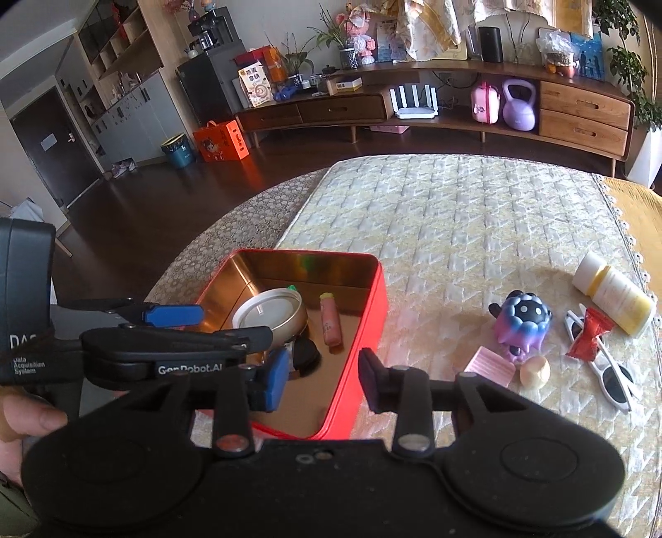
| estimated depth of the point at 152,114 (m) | 2.39 |
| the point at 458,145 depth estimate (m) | 1.46 |
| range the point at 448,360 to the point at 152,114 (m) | 3.30 |
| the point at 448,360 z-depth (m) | 0.26 |
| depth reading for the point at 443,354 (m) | 0.26 |
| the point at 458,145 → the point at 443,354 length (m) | 1.57 |
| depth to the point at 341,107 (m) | 1.58 |
